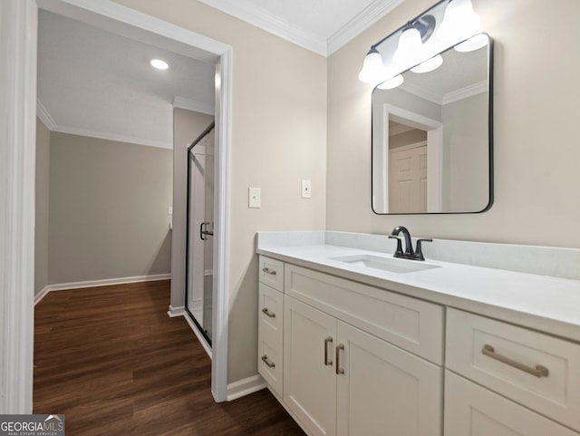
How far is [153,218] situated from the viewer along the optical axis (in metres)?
4.38

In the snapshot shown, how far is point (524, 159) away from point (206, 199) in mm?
2258

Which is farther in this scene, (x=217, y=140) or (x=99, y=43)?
(x=99, y=43)

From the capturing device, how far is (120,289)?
3766mm

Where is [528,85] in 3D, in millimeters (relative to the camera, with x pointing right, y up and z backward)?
(920, 510, -999)

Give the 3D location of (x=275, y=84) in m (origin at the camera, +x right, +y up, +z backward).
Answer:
(-0.09, 0.87, -1.70)

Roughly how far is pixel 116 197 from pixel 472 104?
15.0 ft

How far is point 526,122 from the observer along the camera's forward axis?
1003 millimetres

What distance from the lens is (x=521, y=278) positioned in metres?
0.88

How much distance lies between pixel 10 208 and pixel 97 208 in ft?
11.2

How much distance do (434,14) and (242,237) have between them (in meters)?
1.54

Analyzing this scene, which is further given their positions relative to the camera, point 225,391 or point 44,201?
point 44,201

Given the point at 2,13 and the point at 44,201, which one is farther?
the point at 44,201

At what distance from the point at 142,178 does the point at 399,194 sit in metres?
4.17

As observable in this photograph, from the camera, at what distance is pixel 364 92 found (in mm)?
1646

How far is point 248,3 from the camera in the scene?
1537 millimetres

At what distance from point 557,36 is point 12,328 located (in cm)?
235

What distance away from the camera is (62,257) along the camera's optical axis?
372cm

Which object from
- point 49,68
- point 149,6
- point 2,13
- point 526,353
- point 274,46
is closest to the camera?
point 526,353

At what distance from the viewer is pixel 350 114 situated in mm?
1750

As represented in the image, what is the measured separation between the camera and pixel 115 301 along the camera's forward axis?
3.24 m

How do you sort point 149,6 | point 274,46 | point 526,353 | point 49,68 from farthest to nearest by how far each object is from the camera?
point 49,68, point 274,46, point 149,6, point 526,353

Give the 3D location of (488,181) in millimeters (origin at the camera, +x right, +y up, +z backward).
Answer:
(842, 154, -1103)
